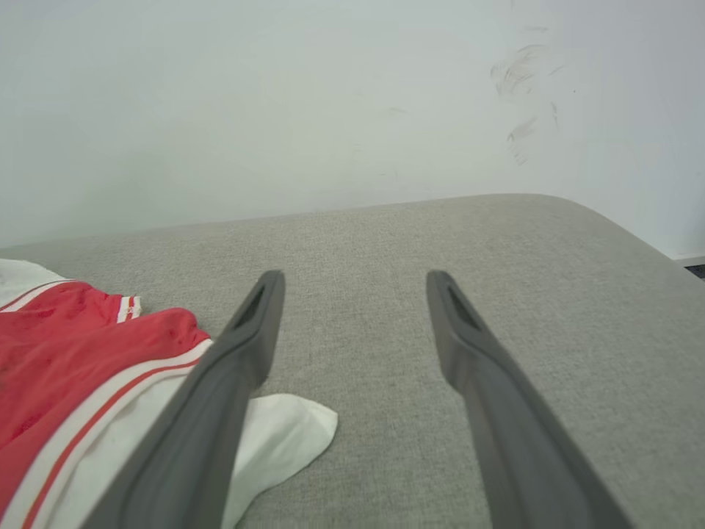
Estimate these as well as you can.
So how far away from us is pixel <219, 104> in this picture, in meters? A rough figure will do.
approximately 0.51 meters
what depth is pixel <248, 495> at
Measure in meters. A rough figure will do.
approximately 0.16 meters
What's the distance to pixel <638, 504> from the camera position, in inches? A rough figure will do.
approximately 6 inches
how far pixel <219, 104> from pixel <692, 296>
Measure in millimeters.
approximately 575 millimeters
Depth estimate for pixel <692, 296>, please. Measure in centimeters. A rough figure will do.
approximately 26 centimeters
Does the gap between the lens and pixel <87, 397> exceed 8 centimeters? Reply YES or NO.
YES
